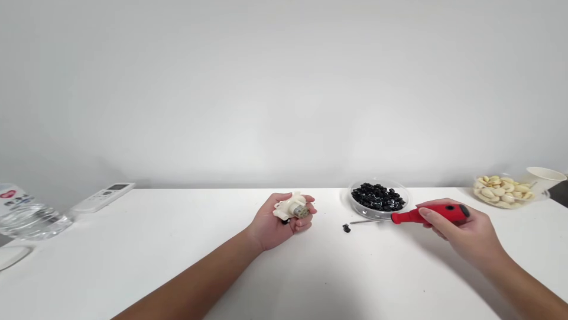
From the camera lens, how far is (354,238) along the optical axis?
1.139ft

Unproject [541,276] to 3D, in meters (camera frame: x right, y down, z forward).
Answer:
(0.491, 0.299, 0.267)

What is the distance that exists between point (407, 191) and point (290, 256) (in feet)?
0.98

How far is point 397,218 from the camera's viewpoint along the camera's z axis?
298 millimetres

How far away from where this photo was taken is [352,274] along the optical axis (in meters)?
0.29

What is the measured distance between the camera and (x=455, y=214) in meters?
0.23

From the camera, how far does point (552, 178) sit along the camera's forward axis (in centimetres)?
32.5

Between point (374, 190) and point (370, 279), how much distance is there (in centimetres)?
22.1

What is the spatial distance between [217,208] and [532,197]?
0.75 m

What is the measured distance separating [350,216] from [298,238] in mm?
129

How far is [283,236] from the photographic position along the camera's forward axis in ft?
1.19

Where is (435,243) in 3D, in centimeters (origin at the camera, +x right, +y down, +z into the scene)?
(29.1, 21.4, 30.8)

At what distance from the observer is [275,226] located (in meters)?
0.35

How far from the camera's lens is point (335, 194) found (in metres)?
0.48

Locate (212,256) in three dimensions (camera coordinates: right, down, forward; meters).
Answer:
(-0.106, 0.200, 0.316)

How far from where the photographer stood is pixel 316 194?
0.49 m
